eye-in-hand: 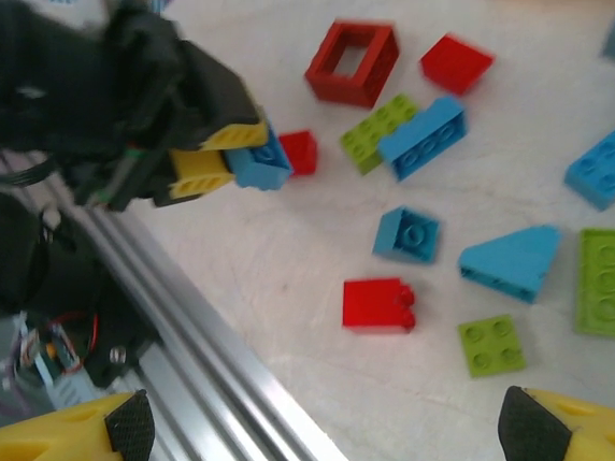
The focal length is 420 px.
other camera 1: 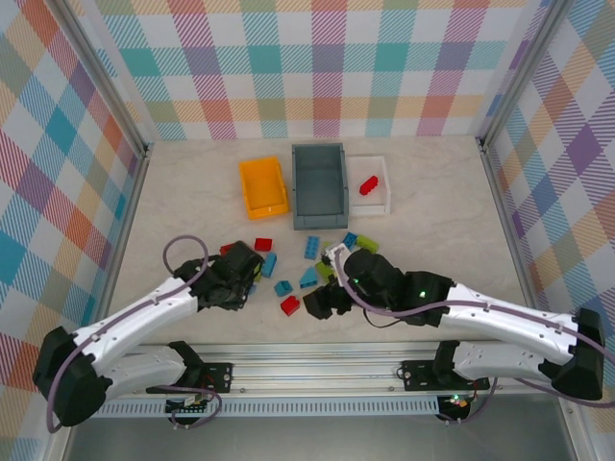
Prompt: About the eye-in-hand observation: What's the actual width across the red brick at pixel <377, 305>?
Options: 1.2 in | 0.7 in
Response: 1.2 in

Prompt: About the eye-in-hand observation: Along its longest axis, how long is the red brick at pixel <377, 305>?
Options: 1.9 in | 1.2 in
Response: 1.9 in

